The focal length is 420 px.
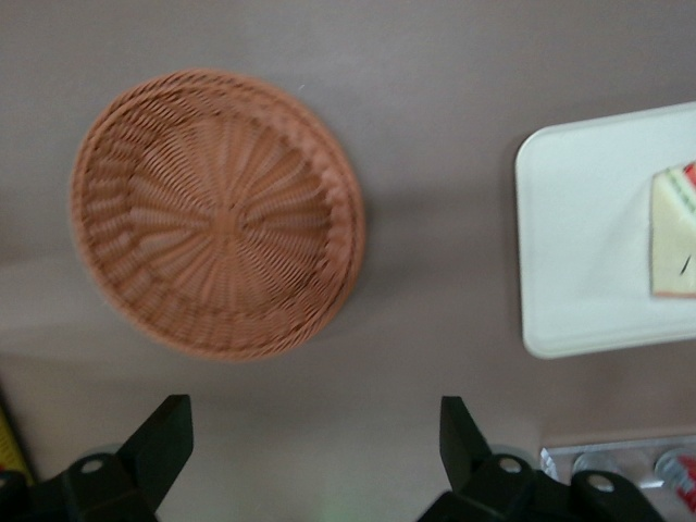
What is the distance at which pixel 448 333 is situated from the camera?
1.672 feet

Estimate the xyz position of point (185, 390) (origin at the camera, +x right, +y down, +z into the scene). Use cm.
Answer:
(-21.4, 16.1, 54.3)

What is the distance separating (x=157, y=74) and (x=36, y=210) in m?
0.209

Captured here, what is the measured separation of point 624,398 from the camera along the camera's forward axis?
0.535 meters

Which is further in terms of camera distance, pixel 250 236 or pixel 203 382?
pixel 203 382

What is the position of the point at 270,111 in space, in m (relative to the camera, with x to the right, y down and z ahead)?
(-0.076, -0.146, 0.395)

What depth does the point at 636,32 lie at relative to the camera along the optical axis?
40.4 cm

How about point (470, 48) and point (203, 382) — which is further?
point (203, 382)

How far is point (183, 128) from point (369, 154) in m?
0.191

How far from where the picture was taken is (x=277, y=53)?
0.414 metres

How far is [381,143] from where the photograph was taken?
440mm

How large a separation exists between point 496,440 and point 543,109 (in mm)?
415

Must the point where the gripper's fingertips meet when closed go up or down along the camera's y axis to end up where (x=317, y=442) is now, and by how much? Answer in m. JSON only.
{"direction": "down", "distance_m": 0.183}

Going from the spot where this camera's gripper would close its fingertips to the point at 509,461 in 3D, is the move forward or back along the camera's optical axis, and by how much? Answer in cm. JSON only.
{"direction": "back", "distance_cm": 6.0}

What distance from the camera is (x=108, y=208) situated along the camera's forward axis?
0.434 metres

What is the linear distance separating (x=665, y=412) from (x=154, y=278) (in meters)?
0.654

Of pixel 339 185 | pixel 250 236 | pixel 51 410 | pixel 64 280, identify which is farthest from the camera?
pixel 51 410

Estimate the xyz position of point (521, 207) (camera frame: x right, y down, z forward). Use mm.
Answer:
(185, -65, 456)

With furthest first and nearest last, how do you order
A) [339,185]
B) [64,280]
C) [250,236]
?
[64,280], [250,236], [339,185]

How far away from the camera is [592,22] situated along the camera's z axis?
0.402 m

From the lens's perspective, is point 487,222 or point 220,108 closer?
point 220,108

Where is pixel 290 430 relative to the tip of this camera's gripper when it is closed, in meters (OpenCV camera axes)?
(-0.068, 0.165, 0.396)

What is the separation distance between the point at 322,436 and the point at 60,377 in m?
0.347

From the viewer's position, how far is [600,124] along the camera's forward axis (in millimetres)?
429

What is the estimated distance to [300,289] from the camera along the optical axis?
47.3cm

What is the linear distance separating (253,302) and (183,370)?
0.470 feet

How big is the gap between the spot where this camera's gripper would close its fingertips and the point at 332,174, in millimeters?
283
